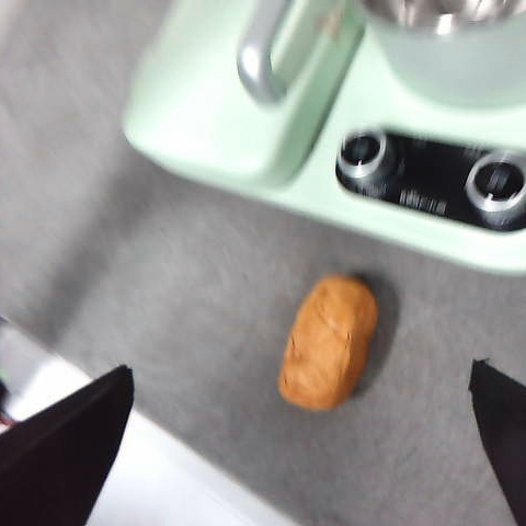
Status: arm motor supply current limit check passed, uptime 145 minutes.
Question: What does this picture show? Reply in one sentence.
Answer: A lumpy orange-brown object lies on a grey surface in front of a mint-green appliance with knobs, seen between two black gripper fingers.

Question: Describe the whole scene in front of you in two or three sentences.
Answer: A mint-green appliance with a silver handle, a black control panel and a round metal-lined vessel stands on a grey surface. An orange-brown, oblong lump lies in front of it, and my black gripper fingers show at the lower edges. A white area is visible at the bottom left.

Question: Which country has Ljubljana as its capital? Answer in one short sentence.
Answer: Ljubljana is the capital of Slovenia.

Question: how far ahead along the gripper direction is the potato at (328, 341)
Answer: Still 17 cm.

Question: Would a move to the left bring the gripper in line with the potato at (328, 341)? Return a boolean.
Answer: False

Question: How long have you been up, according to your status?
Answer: I have been up for 145 minutes.

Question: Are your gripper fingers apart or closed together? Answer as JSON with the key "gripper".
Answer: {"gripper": "apart"}

